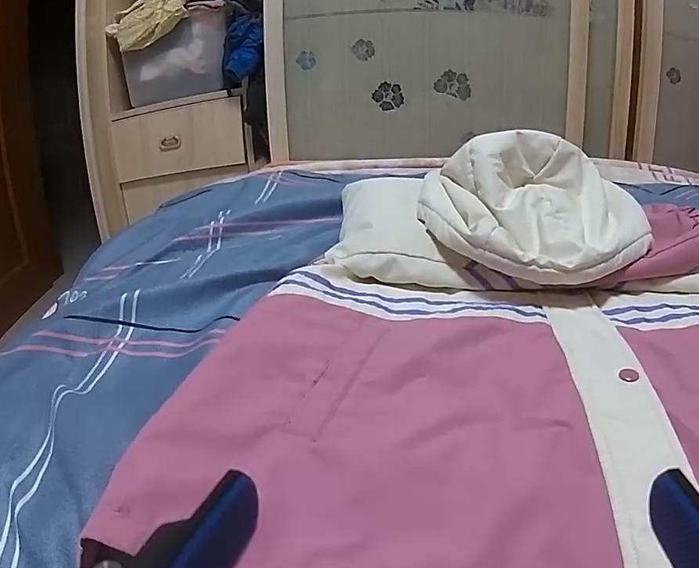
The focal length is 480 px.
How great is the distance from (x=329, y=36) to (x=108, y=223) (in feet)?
2.716

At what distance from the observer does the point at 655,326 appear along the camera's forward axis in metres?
0.345

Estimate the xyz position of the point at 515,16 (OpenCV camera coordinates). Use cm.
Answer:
(37.7, -69.5, 103.4)

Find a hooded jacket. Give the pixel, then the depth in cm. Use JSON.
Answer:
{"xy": [474, 435], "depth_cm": 24.8}

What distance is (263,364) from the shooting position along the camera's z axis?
0.310 meters

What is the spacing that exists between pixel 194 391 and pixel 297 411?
64 millimetres

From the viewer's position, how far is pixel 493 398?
10.92 inches

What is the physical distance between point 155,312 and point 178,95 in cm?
106.3

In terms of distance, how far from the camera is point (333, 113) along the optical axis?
1.191m

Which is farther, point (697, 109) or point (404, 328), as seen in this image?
point (697, 109)

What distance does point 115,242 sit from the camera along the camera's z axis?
0.742m

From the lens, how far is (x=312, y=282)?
0.425 meters

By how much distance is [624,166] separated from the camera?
1.024 metres

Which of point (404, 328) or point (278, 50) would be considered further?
point (278, 50)

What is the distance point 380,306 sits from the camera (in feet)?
1.324

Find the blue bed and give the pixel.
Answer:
[19,388]

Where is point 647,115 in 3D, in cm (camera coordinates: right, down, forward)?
(78.6, -49.6, 108.4)

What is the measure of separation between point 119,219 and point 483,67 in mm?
1134

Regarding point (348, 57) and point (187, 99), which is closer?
point (348, 57)
